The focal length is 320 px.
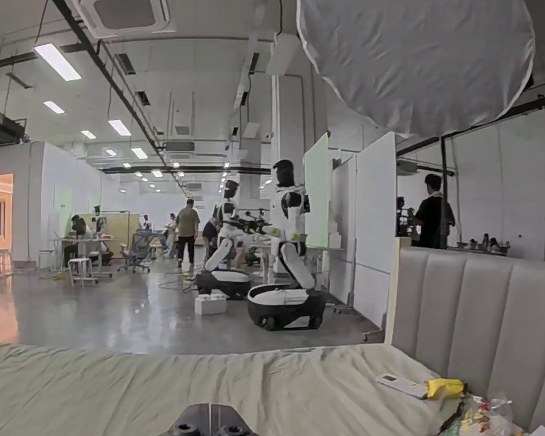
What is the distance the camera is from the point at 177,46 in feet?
20.05

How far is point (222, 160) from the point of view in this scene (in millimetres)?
7594

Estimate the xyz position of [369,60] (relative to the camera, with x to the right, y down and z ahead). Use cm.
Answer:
(36.2, -56.9, 106.1)

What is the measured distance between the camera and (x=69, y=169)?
6459mm

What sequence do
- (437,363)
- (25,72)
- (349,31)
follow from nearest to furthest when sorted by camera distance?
1. (437,363)
2. (349,31)
3. (25,72)

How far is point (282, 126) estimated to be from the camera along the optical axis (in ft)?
20.58

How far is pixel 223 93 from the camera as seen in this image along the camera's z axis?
23.952 feet

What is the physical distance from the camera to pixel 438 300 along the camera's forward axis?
0.83 meters

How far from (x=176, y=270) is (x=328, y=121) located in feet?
14.54

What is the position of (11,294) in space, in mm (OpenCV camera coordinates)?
(-3805, 1000, 3523)

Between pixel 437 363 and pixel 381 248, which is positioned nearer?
pixel 437 363

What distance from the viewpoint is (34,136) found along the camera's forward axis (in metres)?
6.08

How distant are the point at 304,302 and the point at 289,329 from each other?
288 millimetres

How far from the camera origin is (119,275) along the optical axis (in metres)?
5.42

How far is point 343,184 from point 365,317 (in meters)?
1.67

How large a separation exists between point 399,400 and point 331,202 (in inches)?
147.93

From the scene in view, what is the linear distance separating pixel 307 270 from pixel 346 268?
972 millimetres

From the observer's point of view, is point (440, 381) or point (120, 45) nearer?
point (440, 381)

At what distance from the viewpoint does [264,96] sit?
23.341 feet

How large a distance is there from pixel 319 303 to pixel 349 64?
7.101ft

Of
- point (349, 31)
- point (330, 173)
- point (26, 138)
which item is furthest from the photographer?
point (26, 138)

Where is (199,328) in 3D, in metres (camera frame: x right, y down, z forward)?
(-0.661, 1.010, 2.769)

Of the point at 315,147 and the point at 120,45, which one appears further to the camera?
the point at 120,45
